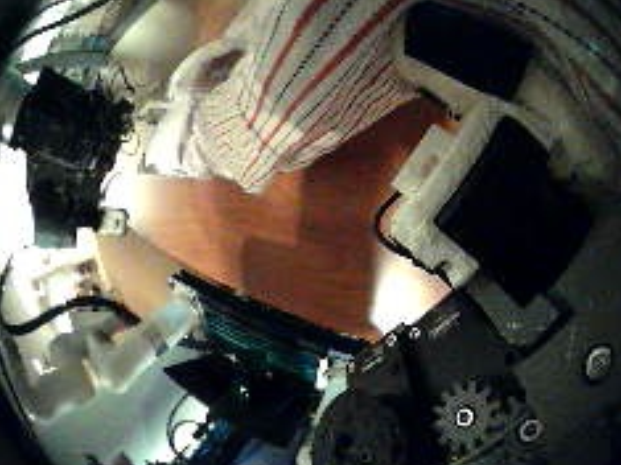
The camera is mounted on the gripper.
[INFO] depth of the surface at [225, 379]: 47.2 cm.
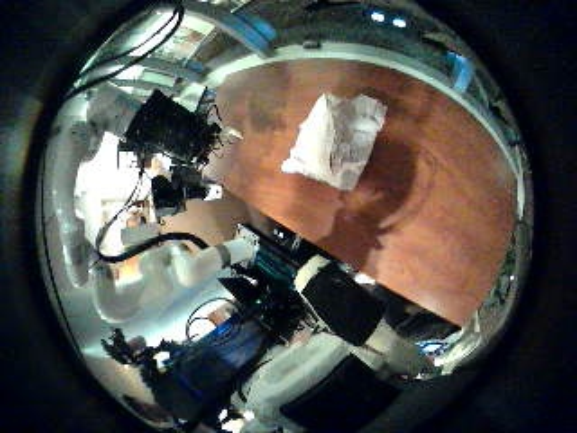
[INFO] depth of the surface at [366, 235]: 31.3 cm.
